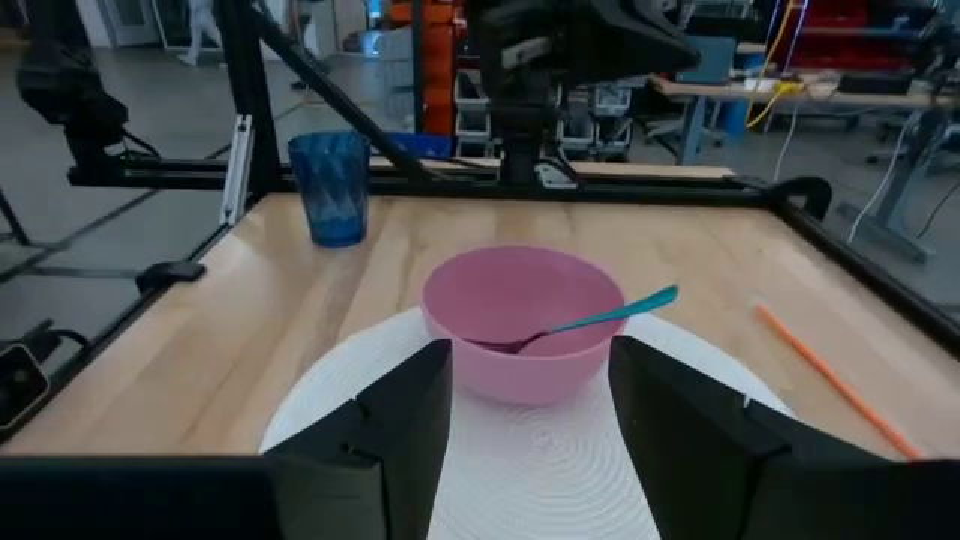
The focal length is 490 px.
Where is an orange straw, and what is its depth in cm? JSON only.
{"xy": [872, 414], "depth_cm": 35.3}
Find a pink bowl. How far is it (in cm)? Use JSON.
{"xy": [504, 291], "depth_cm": 41.5}
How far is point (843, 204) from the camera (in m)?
2.92
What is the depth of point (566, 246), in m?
0.58
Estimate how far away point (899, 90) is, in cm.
208.7
